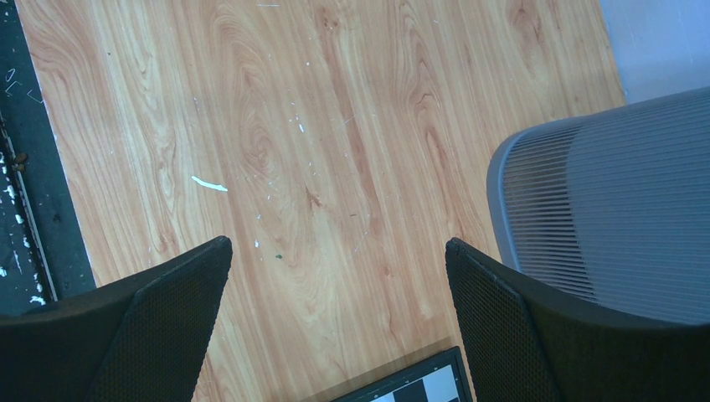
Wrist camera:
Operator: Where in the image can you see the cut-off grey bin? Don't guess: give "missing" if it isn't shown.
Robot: (619,201)
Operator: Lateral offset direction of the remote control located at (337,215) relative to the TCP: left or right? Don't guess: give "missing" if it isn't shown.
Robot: missing
